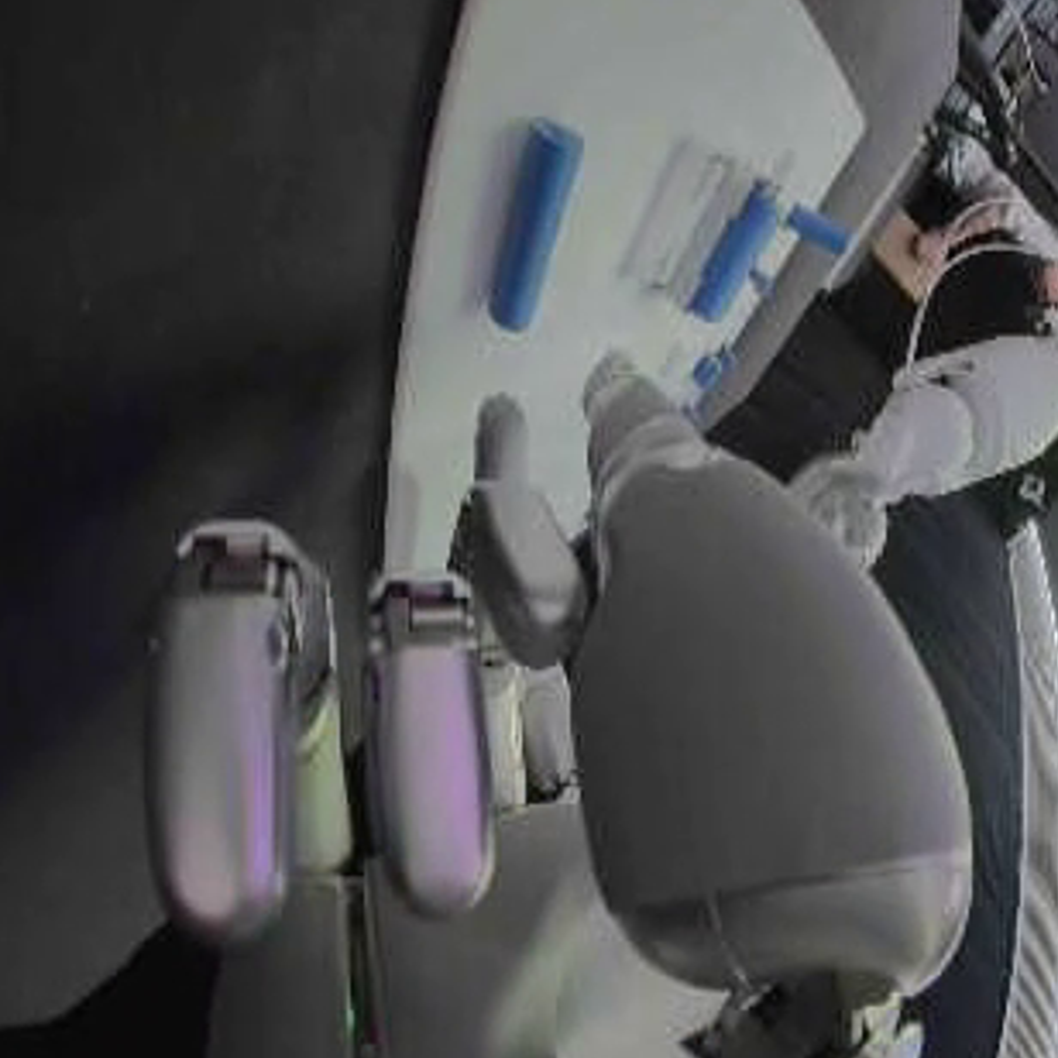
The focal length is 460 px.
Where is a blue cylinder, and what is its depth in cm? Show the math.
Pixel: (551, 152)
Endpoints: (504, 329), (559, 126)
Size in the image = sqrt((559 - 504)**2 + (329 - 126)**2) = 210 px
Real size ~ 4.9 cm
Depth = focal length * real size / size in the image = 460 * 4.9 / 210 = 10.7 cm
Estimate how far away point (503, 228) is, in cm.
12.3
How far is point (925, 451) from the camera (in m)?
0.370
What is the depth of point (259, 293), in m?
0.081
